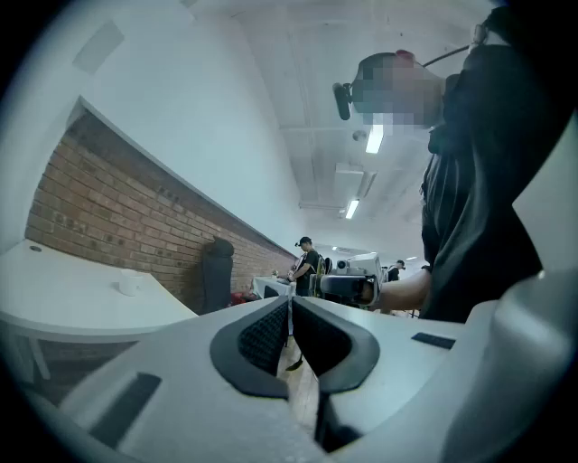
the spot at column 268, row 159 distance to camera: 1.78 m
nearer item, the spot at column 268, row 162 vs the spot at column 288, row 141: The spot at column 268, row 162
distance from camera to the spot at column 362, row 159: 2.12 m
the spot at column 278, row 156 range from camera: 2.06 m
depth at the spot at column 407, row 164: 1.86 m
the spot at column 276, row 240 z-depth: 2.43 m
the spot at column 276, row 240 ↔ the spot at column 407, row 164 distance: 2.80 m
